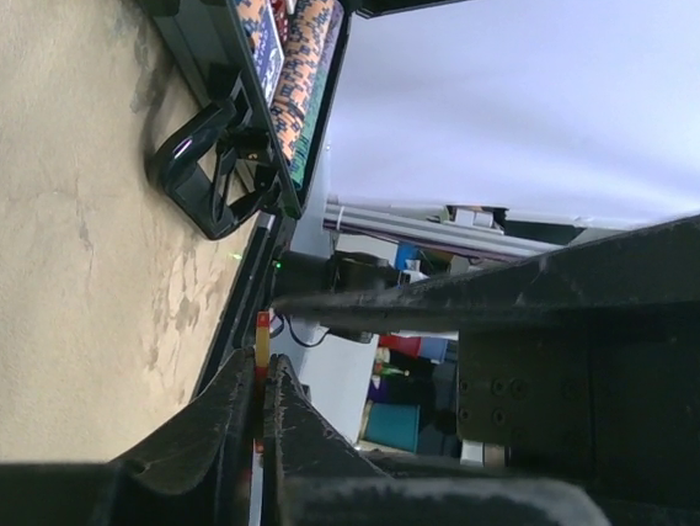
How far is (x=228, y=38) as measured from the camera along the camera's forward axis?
0.769 ft

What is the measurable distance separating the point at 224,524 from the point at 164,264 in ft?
0.896

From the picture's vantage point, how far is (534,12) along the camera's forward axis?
1.941 feet

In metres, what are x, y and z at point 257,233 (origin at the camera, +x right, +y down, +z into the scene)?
(-0.095, -0.030, 0.533)

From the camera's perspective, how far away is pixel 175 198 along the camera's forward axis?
0.286 metres

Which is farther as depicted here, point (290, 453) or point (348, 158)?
point (348, 158)

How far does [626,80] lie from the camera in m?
0.641

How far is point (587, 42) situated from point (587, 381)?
560 mm

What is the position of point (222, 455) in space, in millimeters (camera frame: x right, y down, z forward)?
(-19, 28, 75)

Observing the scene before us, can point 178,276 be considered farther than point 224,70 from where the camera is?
Yes

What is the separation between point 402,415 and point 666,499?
2760 millimetres

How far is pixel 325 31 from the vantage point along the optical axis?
0.432 m

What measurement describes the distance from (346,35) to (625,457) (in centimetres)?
46.9

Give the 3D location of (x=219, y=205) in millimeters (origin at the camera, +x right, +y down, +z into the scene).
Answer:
(-84, -37, 331)

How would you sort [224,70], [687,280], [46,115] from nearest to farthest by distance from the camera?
[687,280] → [46,115] → [224,70]

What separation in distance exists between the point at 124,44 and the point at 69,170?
0.216 ft

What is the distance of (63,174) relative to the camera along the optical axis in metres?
0.203

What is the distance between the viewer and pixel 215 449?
0.077 m

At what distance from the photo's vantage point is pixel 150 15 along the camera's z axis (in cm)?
22.6

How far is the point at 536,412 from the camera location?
0.556ft

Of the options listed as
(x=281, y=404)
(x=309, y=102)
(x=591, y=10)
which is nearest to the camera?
(x=281, y=404)

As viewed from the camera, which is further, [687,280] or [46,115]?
[46,115]

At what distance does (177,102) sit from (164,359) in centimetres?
16.9
